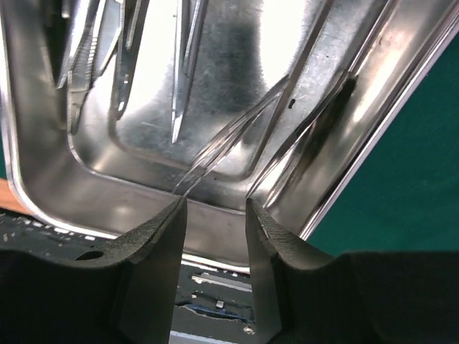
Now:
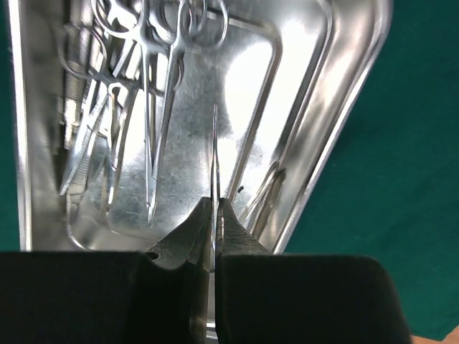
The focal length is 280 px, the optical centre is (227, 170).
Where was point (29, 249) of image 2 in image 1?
[13, 148]
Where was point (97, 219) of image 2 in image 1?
[105, 130]
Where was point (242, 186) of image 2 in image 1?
[294, 99]
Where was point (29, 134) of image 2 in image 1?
out of view
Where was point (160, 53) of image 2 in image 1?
out of view
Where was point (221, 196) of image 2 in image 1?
[266, 109]
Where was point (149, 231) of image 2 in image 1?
[168, 152]
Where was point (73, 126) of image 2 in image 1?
out of view
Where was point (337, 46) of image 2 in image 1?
out of view
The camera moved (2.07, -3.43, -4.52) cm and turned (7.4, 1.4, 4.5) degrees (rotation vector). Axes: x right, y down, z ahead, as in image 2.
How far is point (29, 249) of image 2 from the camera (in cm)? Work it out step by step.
In image 1: (13, 148)
Lens distortion: small
With the camera's turn undone = (13, 148) rotated by (-7.4, -1.4, -4.5) degrees = (2, 202)
Disparity in y = 202 - 249 = -47 px
Pixels from centre = 202 - 170 = 32 px
Depth = (focal length × move down - pixels from centre × move ahead) / disparity = (280 × (-3.43) - 32 × (-4.52)) / (-47) = (-960.4 - (-144.64)) / (-47) = -815.76 / (-47) = 17.4 cm
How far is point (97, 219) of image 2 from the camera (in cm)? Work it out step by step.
In image 1: (105, 130)
Lens distortion: small
With the camera's turn undone = (105, 130) rotated by (-7.4, -1.4, -4.5) degrees = (96, 176)
Disparity in y = 176 - 219 = -43 px
Pixels from centre = 176 - 170 = 6 px
Depth = (focal length × move down - pixels from centre × move ahead) / disparity = (280 × (-3.43) - 6 × (-4.52)) / (-43) = (-960.4 - (-27.12)) / (-43) = -933.28 / (-43) = 21.7 cm
